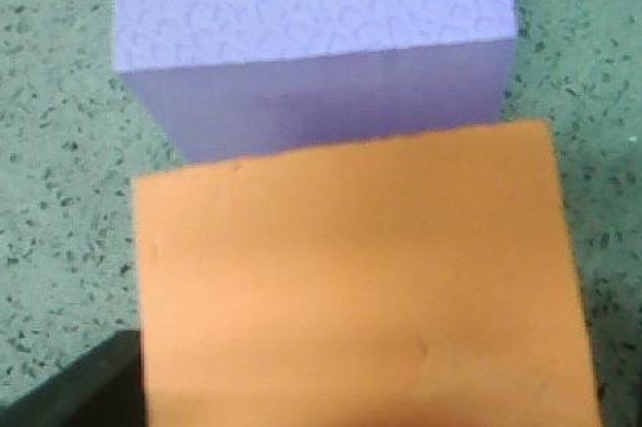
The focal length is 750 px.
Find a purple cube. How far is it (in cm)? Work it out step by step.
Pixel: (304, 5)
Endpoints: (115, 14), (514, 14)
Size in the image = 514 - 115 = 399 px
Real size ≈ 6.0 cm
Depth = focal length * real size / size in the image = 750 * 6.0 / 399 = 11.3 cm
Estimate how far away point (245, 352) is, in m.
0.096
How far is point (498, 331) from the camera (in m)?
0.096
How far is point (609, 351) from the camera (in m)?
0.154
